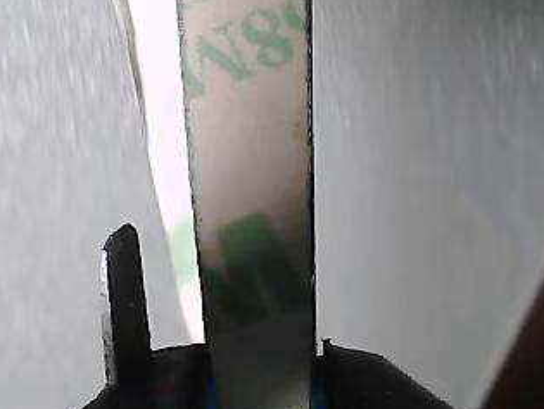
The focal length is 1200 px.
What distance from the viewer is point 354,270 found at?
0.20 m

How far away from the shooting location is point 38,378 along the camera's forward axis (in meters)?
0.21

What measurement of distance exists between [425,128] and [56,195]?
0.06 metres

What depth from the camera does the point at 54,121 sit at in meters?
0.18

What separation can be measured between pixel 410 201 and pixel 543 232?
0.076 feet

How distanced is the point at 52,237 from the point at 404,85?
6.3cm

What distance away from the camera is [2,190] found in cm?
18.8

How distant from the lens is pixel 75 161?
184 mm

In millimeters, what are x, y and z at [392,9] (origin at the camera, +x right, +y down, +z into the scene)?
(17, -27, 166)

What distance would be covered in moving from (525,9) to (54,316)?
96mm

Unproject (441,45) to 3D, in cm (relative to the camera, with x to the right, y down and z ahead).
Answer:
(2.4, -2.3, 16.9)

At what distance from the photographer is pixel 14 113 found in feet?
0.58

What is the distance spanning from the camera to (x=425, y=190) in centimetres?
18.6

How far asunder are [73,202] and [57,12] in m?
0.04

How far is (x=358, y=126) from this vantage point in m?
0.18

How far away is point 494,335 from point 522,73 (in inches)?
2.12

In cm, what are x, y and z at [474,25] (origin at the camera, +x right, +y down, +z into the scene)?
(2.9, -2.5, 16.7)

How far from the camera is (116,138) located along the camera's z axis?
181mm
